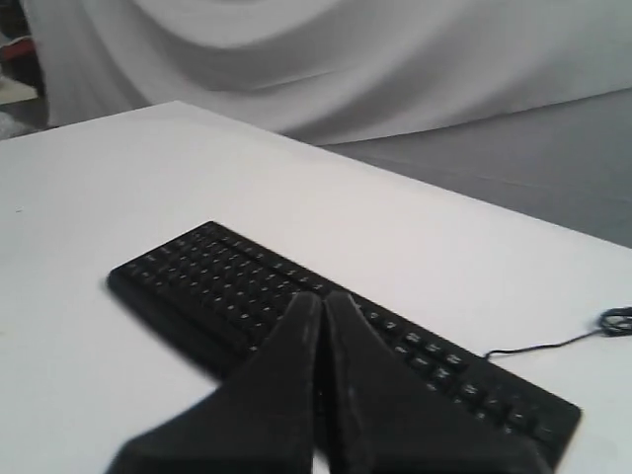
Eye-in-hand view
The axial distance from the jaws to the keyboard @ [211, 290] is 13in.
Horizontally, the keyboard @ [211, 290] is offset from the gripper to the left.
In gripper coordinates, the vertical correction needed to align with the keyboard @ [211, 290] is 6in down.
